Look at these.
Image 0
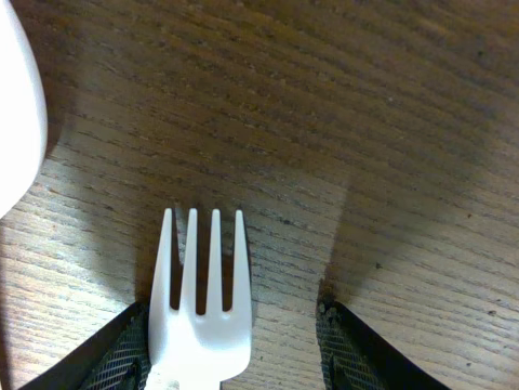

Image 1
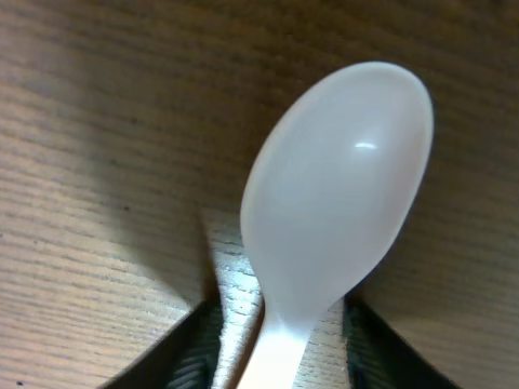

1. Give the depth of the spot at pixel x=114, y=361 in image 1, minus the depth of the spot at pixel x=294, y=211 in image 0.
0.029 m
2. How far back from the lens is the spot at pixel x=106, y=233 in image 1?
0.086 m
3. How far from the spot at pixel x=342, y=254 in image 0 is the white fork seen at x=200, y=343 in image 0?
0.041 m
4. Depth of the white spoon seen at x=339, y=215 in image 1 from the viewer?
0.069 m
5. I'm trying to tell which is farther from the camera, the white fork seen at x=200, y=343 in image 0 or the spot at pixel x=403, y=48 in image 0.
the white fork seen at x=200, y=343 in image 0
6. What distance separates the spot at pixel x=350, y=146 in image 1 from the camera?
0.062 m
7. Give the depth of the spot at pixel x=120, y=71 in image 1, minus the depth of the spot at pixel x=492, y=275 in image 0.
-0.028 m
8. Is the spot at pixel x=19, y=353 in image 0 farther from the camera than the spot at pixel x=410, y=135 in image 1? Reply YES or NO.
YES
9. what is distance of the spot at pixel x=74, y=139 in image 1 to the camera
0.075 m
